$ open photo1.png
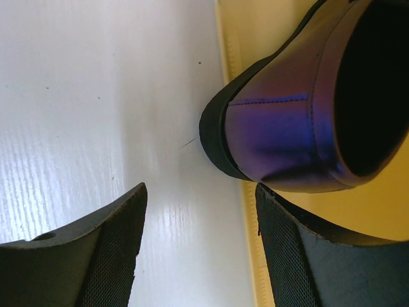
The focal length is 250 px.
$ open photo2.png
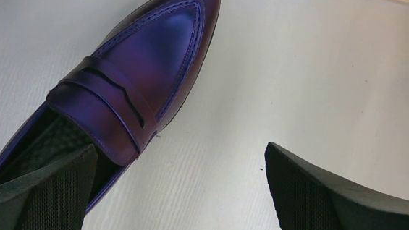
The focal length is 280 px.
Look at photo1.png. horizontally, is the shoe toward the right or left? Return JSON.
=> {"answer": "right"}
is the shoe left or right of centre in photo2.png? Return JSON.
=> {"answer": "left"}
